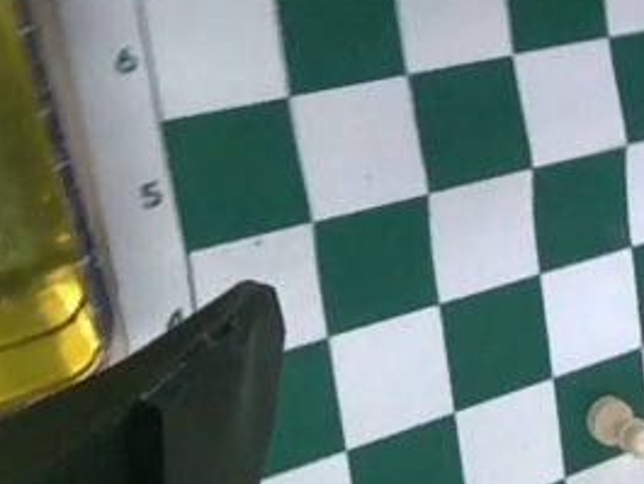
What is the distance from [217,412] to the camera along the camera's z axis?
12.1 cm

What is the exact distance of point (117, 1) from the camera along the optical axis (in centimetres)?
28.7

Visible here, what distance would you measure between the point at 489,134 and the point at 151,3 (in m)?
0.109

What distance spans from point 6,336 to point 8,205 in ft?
0.110

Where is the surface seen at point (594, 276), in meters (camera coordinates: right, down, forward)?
(0.093, 0.012, 0.350)

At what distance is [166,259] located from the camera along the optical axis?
304 millimetres

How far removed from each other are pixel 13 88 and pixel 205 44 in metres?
0.050

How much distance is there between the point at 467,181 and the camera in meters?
0.327

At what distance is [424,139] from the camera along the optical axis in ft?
1.052

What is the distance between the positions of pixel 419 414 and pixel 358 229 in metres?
0.064

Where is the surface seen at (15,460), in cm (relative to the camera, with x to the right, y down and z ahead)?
(-2.3, 1.7, 9.1)

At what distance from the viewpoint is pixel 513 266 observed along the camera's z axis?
0.339 meters

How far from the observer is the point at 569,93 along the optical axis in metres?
0.333

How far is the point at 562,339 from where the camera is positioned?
35.0cm

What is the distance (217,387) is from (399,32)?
0.688ft

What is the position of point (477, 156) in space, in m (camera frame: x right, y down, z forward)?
(0.049, -0.027, 0.327)

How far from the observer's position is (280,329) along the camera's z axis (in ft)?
0.497

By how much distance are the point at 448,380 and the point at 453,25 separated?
11.3cm
